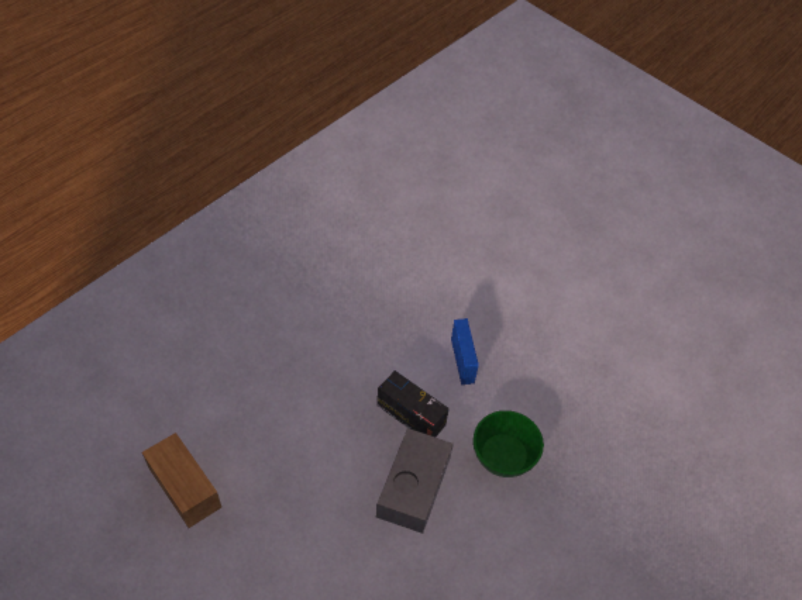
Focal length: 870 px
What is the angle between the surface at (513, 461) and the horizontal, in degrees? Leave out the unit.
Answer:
1
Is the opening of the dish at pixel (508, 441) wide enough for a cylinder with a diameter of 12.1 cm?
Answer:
No
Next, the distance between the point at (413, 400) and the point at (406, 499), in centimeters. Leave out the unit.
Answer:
10.4
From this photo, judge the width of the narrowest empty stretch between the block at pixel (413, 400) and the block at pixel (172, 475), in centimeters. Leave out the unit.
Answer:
18.4
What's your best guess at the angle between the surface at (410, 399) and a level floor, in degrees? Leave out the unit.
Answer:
1
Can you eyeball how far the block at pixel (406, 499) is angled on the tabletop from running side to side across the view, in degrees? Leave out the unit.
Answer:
70
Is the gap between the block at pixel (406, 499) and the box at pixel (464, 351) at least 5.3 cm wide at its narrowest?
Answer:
Yes
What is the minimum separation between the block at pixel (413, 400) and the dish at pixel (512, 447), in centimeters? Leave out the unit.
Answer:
3.2
